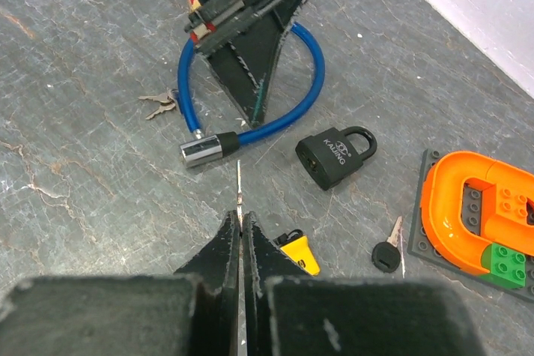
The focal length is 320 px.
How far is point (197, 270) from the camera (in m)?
0.08
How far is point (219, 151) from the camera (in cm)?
32.8
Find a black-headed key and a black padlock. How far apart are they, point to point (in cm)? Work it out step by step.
Black-headed key: at (385, 255), depth ≈ 31.2 cm
Black padlock: at (329, 157), depth ≈ 32.5 cm
Gap in the image plane ≈ 10.7 cm
Depth gap = 32.5 − 31.2 = 1.3 cm
Distance = √(gap in the image plane² + depth gap²) = √(10.7² + 1.3²) = 10.8 cm
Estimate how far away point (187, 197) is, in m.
0.32
